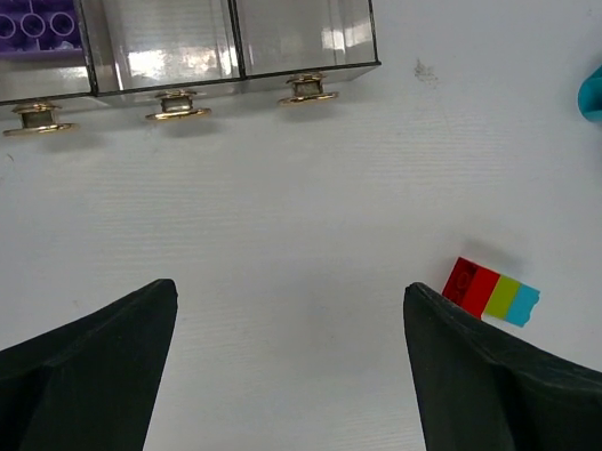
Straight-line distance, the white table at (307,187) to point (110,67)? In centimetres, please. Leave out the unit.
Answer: 15.2
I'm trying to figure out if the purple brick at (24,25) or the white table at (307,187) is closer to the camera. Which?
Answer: purple brick
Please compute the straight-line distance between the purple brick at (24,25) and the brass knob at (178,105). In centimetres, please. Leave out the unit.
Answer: 9.8
